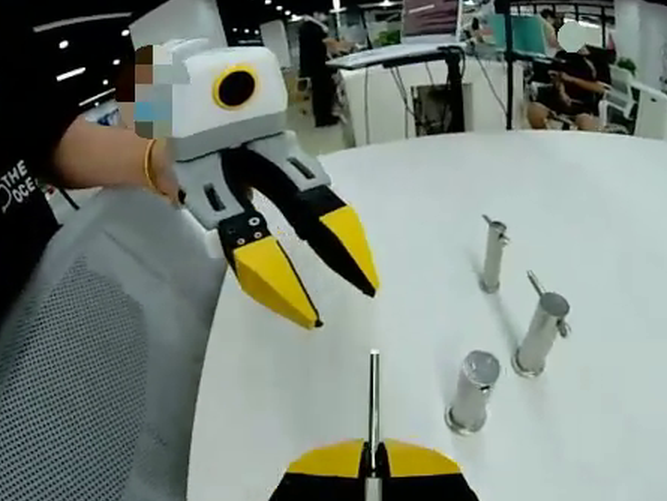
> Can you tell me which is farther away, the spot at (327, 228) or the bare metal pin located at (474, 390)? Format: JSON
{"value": "spot at (327, 228)"}
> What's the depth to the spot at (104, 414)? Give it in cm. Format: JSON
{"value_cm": 19.0}
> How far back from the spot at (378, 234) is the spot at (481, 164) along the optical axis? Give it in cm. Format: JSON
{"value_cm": 9.4}
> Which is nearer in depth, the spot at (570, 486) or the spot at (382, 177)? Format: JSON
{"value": "spot at (570, 486)"}
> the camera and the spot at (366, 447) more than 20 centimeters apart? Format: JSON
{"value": false}
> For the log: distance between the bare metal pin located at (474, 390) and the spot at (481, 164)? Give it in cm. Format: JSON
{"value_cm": 39.4}
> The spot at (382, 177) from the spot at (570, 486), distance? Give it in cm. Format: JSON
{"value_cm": 41.8}
